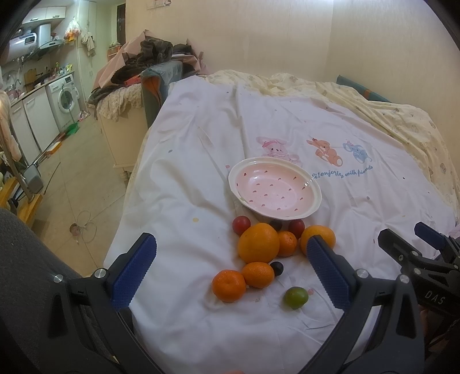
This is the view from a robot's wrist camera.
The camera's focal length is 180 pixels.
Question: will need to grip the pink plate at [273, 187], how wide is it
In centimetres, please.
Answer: 19.8 cm

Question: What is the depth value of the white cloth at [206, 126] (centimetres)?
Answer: 52.3 cm

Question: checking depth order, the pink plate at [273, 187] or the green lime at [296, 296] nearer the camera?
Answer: the green lime

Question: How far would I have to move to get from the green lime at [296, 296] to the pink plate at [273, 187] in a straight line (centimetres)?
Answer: 24.4 cm

